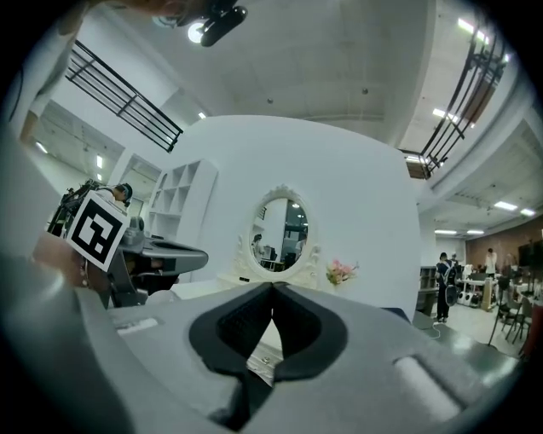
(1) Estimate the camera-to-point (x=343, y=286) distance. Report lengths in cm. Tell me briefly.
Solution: Point (x=343, y=286) has a depth from the camera of 68.9 cm.
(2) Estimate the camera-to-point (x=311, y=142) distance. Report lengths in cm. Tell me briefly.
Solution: Point (x=311, y=142) has a depth from the camera of 110.7 cm.
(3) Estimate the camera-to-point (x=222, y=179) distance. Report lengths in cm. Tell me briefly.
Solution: Point (x=222, y=179) has a depth from the camera of 137.6 cm.
